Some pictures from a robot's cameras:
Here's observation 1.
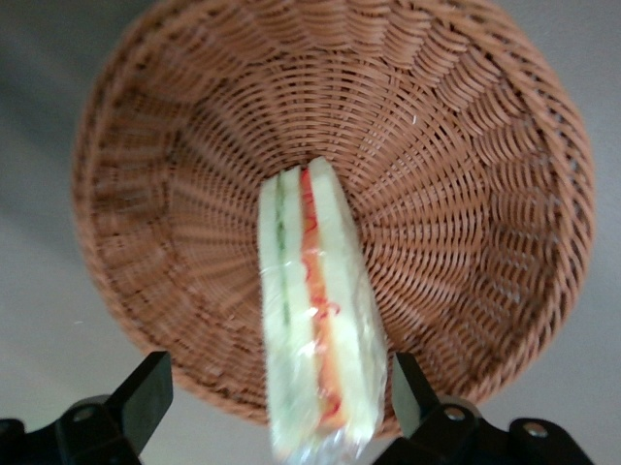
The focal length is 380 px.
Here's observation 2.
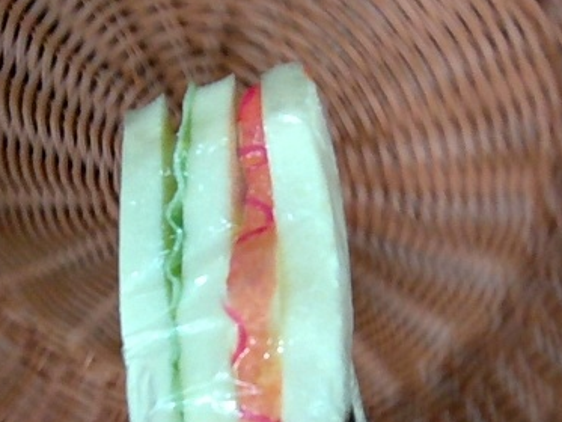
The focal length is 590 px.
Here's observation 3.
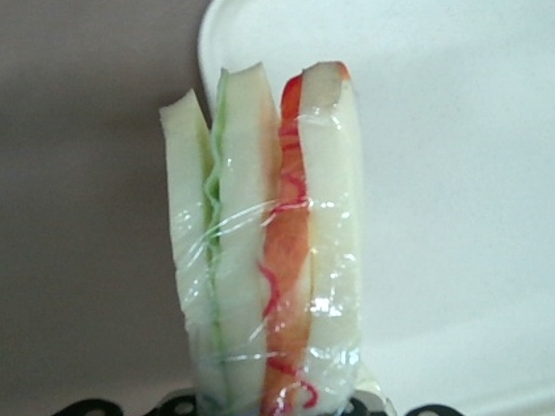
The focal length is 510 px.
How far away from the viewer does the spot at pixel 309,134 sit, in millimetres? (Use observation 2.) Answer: 130 mm from the camera.
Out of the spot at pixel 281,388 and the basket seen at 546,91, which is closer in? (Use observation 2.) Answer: The spot at pixel 281,388 is in front.
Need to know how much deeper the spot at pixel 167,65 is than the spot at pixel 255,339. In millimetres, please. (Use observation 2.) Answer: Roughly 70 mm.
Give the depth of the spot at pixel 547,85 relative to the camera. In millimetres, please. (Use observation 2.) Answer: 170 mm, roughly.
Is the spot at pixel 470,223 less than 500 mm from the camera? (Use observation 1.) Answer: Yes
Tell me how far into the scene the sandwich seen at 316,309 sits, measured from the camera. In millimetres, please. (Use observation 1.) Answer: 186 mm or so.
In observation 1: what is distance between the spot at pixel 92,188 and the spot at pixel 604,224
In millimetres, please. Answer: Estimated: 319 mm.
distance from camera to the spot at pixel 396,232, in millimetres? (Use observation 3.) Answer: It's 250 mm away.
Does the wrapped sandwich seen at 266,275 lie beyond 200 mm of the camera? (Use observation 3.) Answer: No
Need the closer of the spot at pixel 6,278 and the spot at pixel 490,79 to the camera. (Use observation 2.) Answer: The spot at pixel 490,79 is in front.
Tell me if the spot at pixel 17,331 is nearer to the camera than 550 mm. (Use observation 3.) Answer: Yes
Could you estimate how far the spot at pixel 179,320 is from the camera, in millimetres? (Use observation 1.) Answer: Close to 279 mm.
